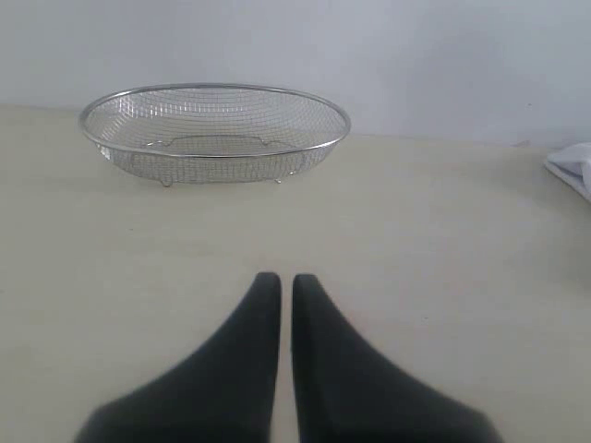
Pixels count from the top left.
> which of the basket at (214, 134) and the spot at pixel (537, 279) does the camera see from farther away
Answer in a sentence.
Comparing the spot at pixel (537, 279) and the basket at (214, 134), the more distant object is the basket at (214, 134).
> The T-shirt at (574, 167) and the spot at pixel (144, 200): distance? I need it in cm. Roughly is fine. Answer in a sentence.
The estimated distance from the spot at pixel (144, 200) to the T-shirt at (574, 167) is 54 centimetres.
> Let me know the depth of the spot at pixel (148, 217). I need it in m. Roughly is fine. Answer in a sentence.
Relative to the camera, the spot at pixel (148, 217) sits at a depth of 0.46 metres.
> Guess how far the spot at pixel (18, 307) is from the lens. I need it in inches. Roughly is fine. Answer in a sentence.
From the viewpoint of this photo, the spot at pixel (18, 307) is 14 inches away.
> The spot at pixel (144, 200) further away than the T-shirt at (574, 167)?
No
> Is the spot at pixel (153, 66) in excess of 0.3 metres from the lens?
Yes
